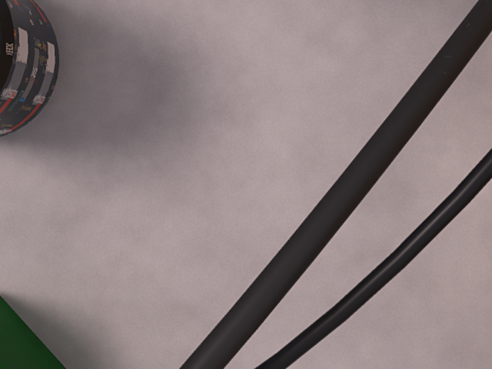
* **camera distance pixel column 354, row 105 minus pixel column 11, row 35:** 97 mm.
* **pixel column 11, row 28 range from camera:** 369 mm.
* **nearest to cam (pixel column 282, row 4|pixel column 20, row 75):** Pixel column 20, row 75.
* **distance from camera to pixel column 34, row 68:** 410 mm.
